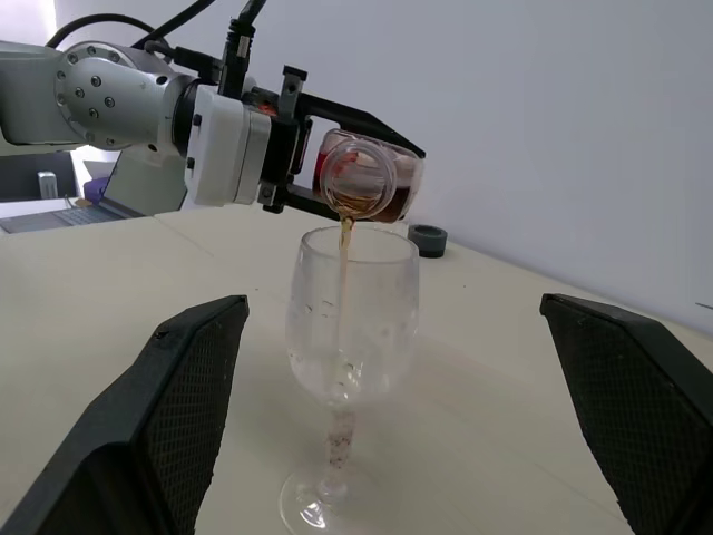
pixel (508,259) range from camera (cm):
72.7
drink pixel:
(343,261)
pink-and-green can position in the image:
pink-and-green can not found
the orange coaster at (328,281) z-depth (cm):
not found
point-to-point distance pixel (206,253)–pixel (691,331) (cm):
66.2
